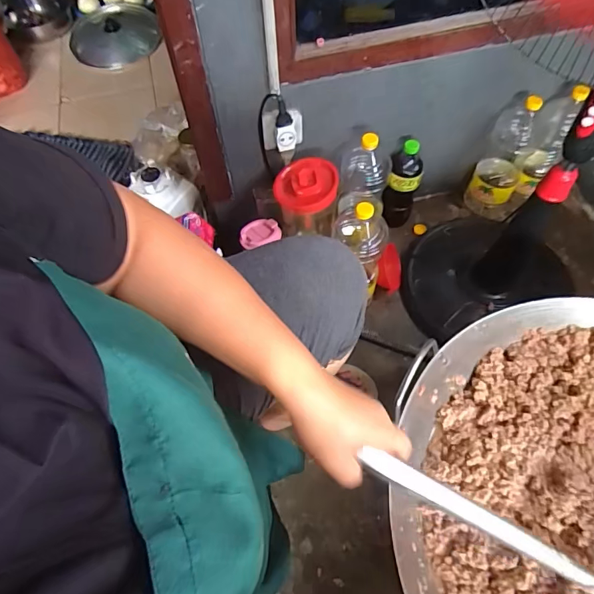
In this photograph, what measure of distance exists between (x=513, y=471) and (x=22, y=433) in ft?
1.946

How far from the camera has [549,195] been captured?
28.66 inches

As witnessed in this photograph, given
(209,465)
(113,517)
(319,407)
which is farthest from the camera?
(319,407)

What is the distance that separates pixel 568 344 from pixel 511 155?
22.32 inches

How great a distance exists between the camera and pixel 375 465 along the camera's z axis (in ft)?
1.265

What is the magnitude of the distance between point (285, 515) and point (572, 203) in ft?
3.401

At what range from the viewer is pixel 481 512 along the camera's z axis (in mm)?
395

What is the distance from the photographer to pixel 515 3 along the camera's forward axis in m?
0.780

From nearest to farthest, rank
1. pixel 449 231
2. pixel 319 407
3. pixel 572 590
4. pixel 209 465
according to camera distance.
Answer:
pixel 209 465 < pixel 319 407 < pixel 572 590 < pixel 449 231

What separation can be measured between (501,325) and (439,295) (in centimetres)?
32.7

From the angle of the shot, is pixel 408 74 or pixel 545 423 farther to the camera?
pixel 408 74

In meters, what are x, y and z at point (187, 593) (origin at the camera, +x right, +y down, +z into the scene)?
(-0.047, 0.126, 0.184)

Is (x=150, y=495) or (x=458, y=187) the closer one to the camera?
(x=150, y=495)

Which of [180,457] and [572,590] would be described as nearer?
[180,457]

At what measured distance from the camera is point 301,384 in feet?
1.161

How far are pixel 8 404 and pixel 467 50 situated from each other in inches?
35.83

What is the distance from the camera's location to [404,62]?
789 millimetres

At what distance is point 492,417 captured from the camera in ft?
2.050

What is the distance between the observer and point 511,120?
3.173 ft

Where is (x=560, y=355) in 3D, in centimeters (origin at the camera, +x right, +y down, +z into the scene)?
(39.0, 8.7, 64.3)

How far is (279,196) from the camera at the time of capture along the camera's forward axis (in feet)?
2.789

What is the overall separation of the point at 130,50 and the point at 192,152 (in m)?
0.632

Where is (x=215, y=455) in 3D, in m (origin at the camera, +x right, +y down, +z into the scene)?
(-0.043, 0.083, 0.227)
